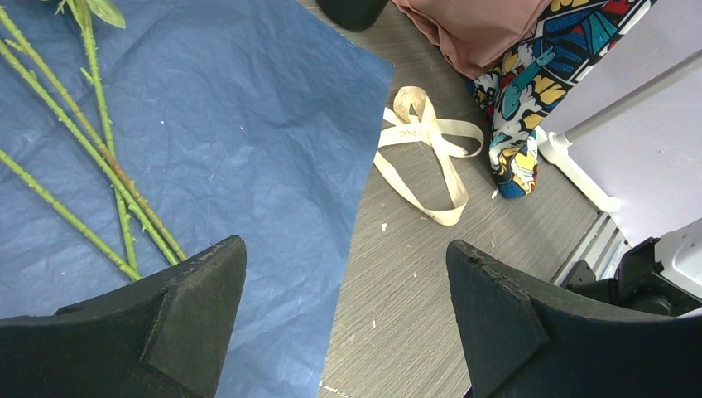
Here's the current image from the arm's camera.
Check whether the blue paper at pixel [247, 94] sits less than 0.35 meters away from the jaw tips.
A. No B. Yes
B. Yes
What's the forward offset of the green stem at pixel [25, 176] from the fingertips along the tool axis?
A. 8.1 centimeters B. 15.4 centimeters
A. 8.1 centimeters
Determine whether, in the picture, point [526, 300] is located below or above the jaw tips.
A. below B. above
A. below
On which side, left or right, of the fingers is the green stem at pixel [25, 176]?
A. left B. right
A. left
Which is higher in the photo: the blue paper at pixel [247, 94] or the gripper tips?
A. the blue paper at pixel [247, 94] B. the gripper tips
A. the blue paper at pixel [247, 94]
